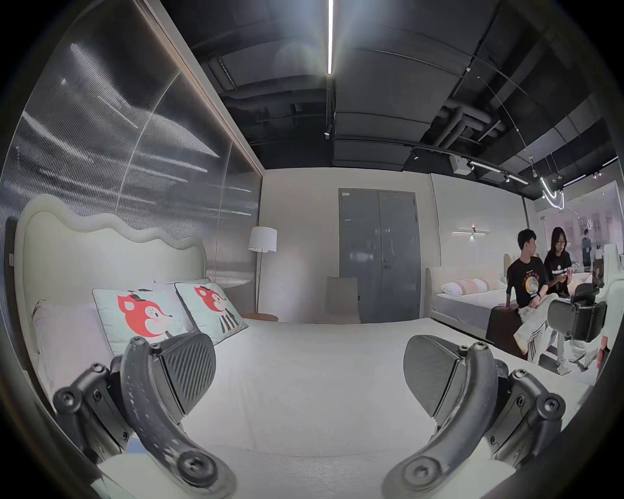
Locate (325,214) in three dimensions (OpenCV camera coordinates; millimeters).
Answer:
(214, -575, 3049)

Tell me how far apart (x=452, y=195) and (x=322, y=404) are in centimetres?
402.2

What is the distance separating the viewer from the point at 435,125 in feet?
8.451

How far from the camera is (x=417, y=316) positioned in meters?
2.759

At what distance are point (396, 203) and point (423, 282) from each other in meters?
1.467

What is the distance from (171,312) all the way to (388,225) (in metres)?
3.090

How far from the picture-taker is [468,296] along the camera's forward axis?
194.7cm

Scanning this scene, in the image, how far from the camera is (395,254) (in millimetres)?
2903

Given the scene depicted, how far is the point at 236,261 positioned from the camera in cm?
227.0

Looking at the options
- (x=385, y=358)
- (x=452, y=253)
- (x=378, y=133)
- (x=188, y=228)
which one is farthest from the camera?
(x=452, y=253)

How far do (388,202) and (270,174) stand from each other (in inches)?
86.51

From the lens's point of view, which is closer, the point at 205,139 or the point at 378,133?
the point at 205,139

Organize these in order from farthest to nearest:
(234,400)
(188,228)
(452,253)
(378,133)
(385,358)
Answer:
(452,253)
(378,133)
(188,228)
(385,358)
(234,400)

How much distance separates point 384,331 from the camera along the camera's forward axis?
1093mm

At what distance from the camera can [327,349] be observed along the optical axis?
0.867m

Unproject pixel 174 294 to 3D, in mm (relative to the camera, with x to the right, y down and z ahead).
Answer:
(-811, 266, 868)

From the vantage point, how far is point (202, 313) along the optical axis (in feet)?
2.868

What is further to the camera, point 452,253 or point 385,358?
point 452,253

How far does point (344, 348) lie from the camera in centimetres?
87.6

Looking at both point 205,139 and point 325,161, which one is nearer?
point 205,139

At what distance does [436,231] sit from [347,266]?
1799mm

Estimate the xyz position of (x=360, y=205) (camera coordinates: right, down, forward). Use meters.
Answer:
(0.822, -0.742, 3.030)

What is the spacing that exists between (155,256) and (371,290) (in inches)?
112.04
